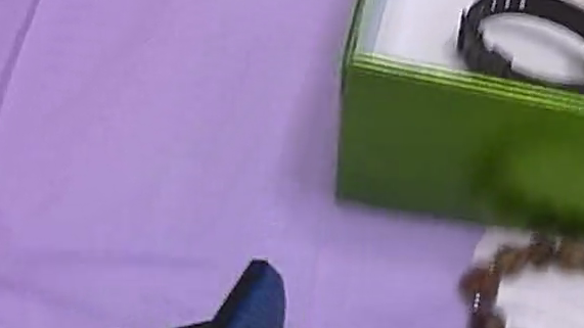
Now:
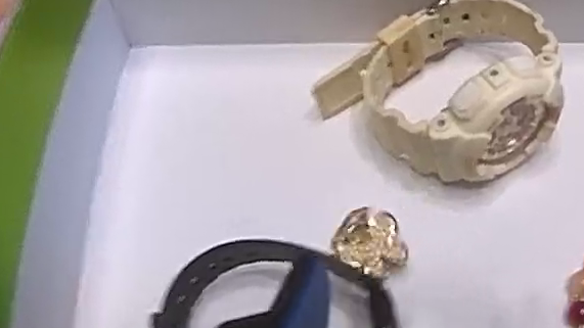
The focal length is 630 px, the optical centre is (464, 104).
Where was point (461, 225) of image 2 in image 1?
out of view
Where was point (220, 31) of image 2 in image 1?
out of view
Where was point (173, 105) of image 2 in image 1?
out of view
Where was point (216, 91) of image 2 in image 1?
out of view
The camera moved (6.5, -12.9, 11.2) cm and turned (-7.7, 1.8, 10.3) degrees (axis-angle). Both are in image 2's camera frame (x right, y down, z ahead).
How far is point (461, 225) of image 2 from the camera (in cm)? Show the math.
In image 1: out of view, so can't triangulate
Depth by eye: about 19.8 cm
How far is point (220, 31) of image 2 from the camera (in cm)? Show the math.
In image 1: out of view, so can't triangulate
Depth by eye: about 21.9 cm
